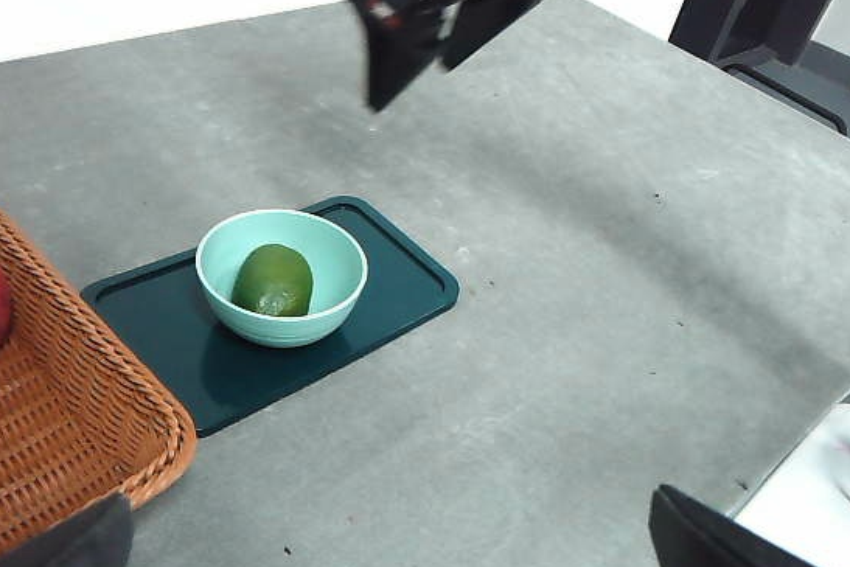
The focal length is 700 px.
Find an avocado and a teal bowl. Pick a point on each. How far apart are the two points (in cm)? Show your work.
Avocado: at (274, 285), depth ~ 50.4 cm
Teal bowl: at (336, 257), depth ~ 53.7 cm
Difference in the image plane ~ 4.8 cm
Depth difference = 53.7 - 50.4 = 3.3 cm
Total distance = sqrt(difference in the image plane**2 + depth difference**2) = sqrt(4.8**2 + 3.3**2) = 5.8 cm
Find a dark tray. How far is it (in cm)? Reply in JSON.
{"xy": [224, 378], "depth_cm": 49.3}
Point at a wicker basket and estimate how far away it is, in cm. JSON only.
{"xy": [80, 427], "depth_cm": 44.0}
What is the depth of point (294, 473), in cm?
45.2
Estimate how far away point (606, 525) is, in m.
0.459
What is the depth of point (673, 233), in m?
0.703
